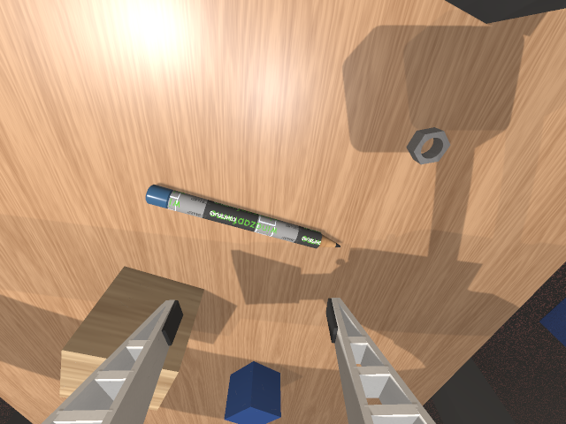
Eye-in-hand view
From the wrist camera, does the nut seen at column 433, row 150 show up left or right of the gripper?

Right

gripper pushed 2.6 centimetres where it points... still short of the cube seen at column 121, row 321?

No

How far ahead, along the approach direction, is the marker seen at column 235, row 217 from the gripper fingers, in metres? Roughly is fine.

0.04 metres

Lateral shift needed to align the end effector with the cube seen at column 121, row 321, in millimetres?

Left: 82 millimetres

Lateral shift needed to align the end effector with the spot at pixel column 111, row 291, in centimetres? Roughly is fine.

Left: 10 centimetres

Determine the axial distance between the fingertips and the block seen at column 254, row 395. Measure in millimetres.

23 millimetres

